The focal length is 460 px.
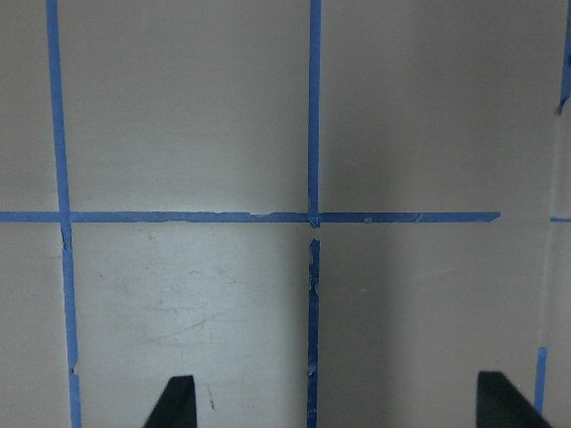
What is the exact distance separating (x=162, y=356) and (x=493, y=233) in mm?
357

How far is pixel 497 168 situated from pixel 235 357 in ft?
1.063

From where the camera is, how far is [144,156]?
1.455ft

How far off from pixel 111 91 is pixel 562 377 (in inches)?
21.37

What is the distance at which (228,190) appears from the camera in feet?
1.473

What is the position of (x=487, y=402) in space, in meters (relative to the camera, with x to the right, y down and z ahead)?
(0.060, 0.056, 0.135)

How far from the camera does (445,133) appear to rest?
1.462 ft

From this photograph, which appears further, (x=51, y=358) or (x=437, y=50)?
(x=51, y=358)

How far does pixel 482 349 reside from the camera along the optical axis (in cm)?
47.5

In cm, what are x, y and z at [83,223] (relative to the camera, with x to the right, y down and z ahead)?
(-19.5, 1.0, 45.1)

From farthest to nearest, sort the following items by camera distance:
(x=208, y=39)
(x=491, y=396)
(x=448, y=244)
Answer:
(x=448, y=244), (x=208, y=39), (x=491, y=396)

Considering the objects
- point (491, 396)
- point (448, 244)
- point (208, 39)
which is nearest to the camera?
point (491, 396)

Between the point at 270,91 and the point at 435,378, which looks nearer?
the point at 270,91

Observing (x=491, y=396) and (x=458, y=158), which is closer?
(x=491, y=396)

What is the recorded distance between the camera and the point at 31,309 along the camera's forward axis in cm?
46.1

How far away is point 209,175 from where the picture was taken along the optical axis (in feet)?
1.466

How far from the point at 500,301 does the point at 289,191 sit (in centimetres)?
24.6

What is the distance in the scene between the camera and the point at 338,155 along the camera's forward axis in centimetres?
44.6

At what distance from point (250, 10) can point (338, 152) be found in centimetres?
15.4

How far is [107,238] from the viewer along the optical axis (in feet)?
1.486

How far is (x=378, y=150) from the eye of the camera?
0.447 metres

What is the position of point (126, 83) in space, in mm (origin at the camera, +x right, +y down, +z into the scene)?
(-148, -121, 435)

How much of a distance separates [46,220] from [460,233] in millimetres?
407
